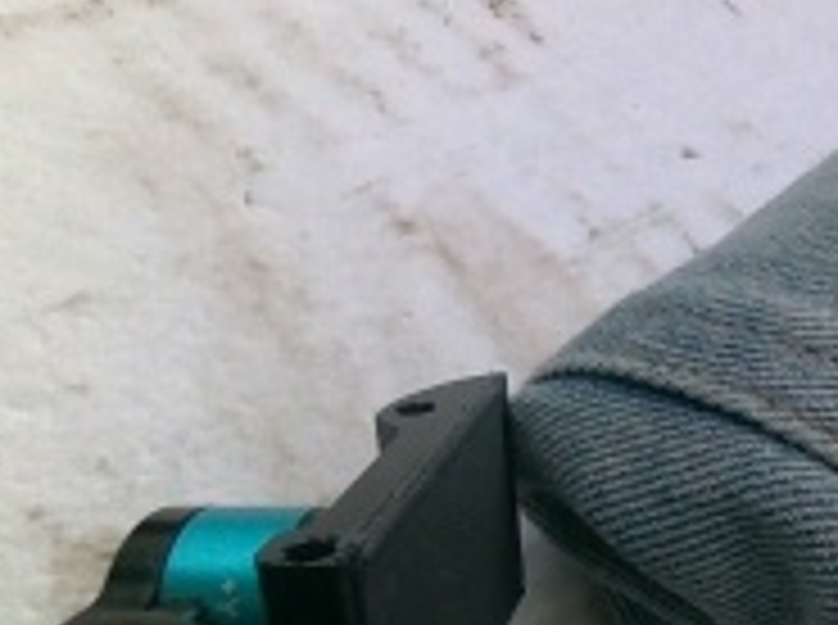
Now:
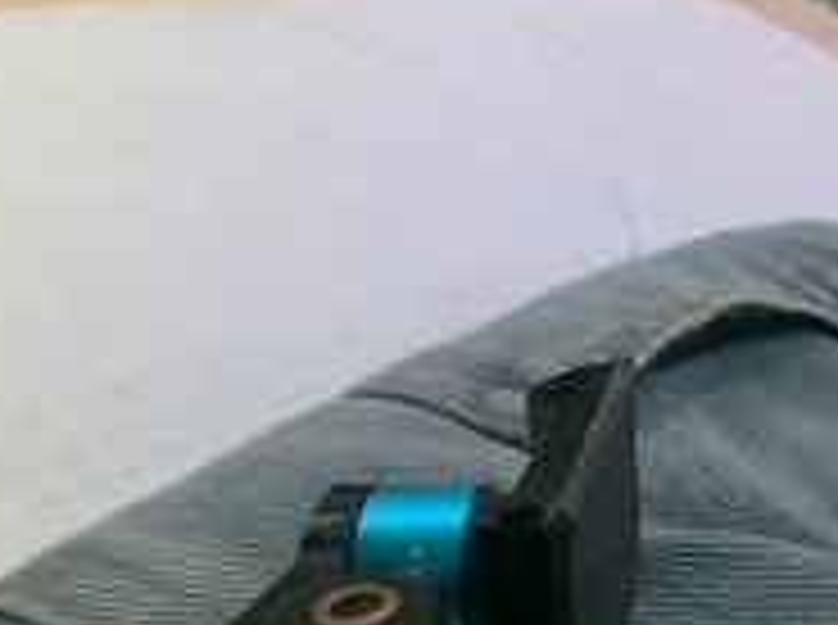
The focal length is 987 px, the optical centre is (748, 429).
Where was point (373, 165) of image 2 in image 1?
out of view
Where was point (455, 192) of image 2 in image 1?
out of view
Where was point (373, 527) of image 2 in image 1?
on the gripper
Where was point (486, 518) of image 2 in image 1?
on the gripper
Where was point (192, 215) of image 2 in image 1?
out of view
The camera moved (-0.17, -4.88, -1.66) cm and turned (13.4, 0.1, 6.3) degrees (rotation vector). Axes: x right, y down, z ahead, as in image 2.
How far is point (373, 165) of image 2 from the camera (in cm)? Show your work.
In image 1: out of view, so can't triangulate
Depth by eye ≈ 28.7 cm
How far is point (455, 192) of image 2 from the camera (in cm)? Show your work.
In image 1: out of view, so can't triangulate
Depth by eye ≈ 28.6 cm
